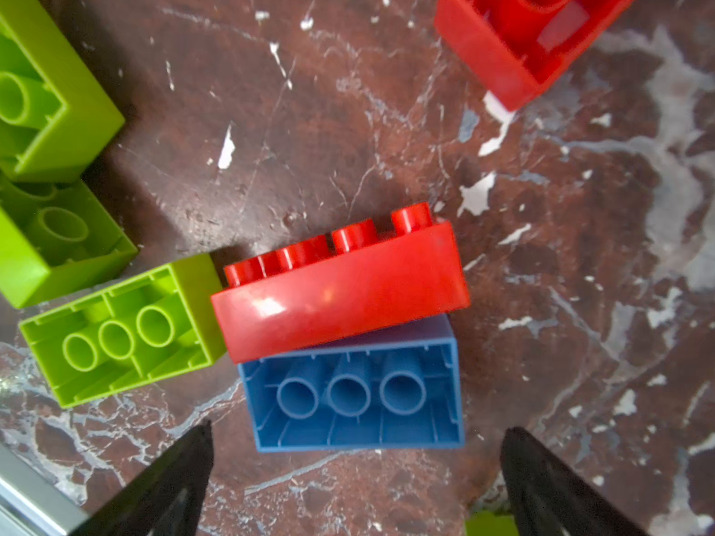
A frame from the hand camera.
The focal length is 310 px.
1. Once the image is turned upside down by a half-turn rotation, is the tilted red lego located at (x=343, y=292) on the right or left of the upturned green lego located at (x=126, y=330)? Format: JSON
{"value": "left"}
2. Which sits closer to the frame's left border: the upturned green lego located at (x=126, y=330) or the blue lego located at (x=353, y=405)? Format: JSON
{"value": "the upturned green lego"}
